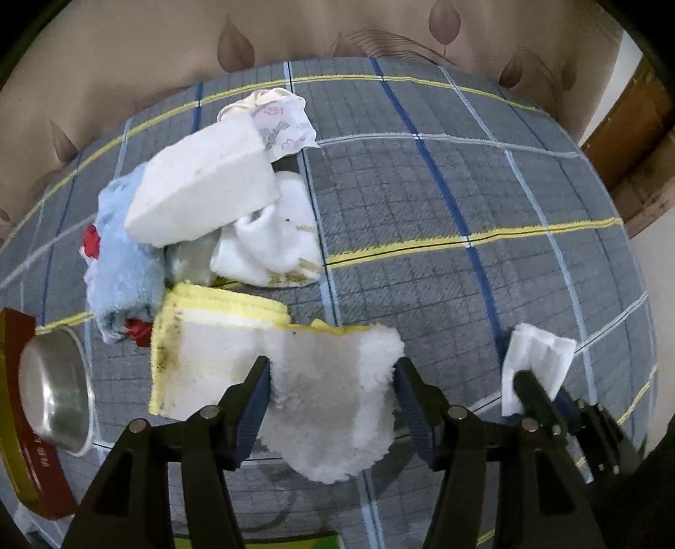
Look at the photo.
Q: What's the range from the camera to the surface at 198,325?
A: About 0.113 meters.
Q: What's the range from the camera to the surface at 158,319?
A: About 0.111 meters.
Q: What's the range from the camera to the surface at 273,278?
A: About 0.140 meters.
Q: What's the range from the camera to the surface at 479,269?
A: About 0.157 meters.
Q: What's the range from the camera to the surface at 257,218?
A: About 0.105 meters.
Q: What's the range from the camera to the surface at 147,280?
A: About 0.099 meters.
